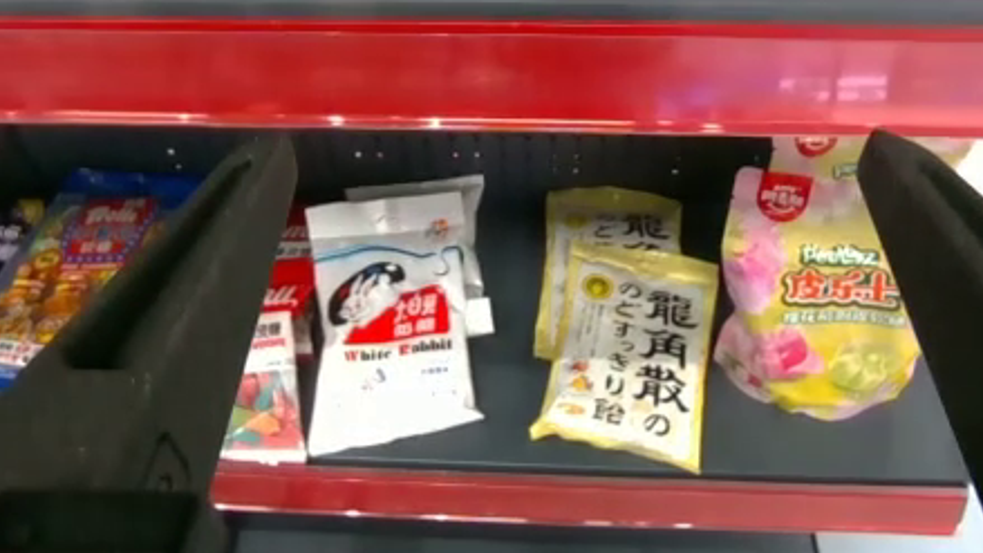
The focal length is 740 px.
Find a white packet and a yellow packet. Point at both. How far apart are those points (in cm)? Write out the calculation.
White packet: pixel (392, 383), depth ≈ 60.1 cm
Yellow packet: pixel (632, 368), depth ≈ 60.9 cm
Offset across the image ≈ 19.5 cm
Depth offset = 60.9 - 60.1 = 0.8 cm
Total distance = √(offset across the image² + depth offset²) = √(19.5² + 0.8²) = 19.5 cm
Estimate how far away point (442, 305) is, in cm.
63.0
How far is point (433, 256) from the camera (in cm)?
65.7
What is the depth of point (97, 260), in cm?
67.8
